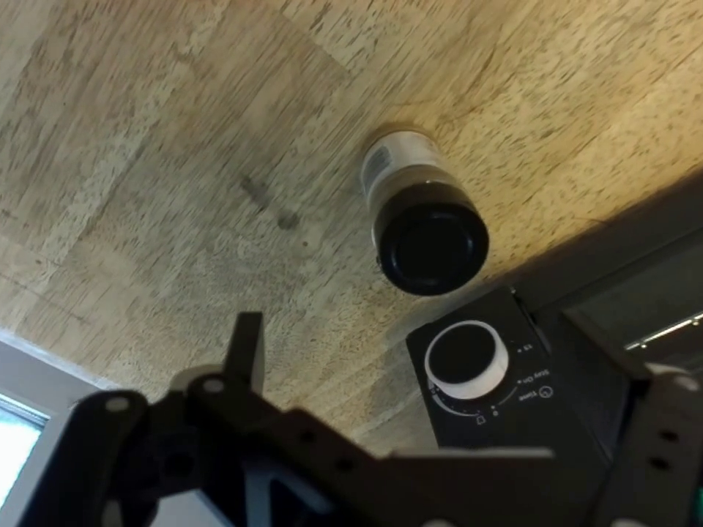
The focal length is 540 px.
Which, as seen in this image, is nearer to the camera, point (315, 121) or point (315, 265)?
point (315, 121)

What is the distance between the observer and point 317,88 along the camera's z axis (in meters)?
0.280

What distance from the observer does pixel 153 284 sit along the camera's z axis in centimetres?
33.7

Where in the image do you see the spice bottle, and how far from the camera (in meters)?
(422, 211), 0.208 meters

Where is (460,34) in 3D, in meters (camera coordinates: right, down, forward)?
(0.054, -0.114, 0.272)

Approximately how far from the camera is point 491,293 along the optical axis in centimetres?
32.6

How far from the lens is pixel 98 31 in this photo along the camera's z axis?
0.258 meters

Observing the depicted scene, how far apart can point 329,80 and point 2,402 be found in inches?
46.79

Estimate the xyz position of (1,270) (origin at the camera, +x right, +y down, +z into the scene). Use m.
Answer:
(-0.222, 0.004, 0.325)

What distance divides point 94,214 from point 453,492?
0.287 m

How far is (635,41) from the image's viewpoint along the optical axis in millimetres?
281

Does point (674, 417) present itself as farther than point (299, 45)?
No

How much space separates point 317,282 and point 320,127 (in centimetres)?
10.1

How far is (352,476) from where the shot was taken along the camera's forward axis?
8.2 centimetres

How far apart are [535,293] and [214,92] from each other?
20.9cm

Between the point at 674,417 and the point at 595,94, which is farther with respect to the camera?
the point at 595,94

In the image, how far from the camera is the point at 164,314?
1.147 feet

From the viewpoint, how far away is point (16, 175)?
29.3cm
